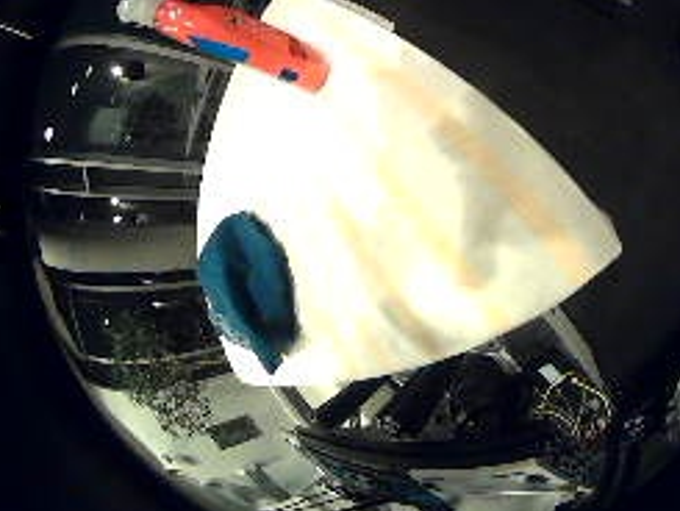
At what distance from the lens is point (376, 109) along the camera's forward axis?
0.158 meters

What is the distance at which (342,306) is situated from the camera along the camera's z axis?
0.802 ft

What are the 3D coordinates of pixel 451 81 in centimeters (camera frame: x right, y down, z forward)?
(7.6, -12.5, 10.3)

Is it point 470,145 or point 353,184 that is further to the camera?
point 353,184

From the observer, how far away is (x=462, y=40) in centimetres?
43.8

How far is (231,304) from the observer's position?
300mm

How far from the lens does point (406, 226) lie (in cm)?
16.1

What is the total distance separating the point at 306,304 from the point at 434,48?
1038mm

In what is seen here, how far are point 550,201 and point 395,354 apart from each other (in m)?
0.188

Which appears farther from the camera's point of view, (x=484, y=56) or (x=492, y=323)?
(x=484, y=56)

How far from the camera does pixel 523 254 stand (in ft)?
0.333

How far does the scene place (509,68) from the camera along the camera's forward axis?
36.1cm

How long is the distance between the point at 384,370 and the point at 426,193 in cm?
19.0

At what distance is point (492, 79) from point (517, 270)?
2.650 feet

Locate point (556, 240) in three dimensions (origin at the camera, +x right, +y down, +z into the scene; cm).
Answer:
(12.5, 0.2, 8.3)

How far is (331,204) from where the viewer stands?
22.5 cm

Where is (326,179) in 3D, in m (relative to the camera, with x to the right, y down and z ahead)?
(-0.018, -0.082, 0.226)

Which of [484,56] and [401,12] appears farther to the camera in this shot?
[401,12]

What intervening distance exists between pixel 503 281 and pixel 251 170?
1.455ft

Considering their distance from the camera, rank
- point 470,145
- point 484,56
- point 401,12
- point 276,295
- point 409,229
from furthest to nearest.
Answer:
point 401,12 → point 484,56 → point 276,295 → point 409,229 → point 470,145

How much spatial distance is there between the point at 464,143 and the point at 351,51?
184 millimetres

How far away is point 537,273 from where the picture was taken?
9.7 cm

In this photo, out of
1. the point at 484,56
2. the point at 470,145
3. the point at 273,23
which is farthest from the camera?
the point at 484,56
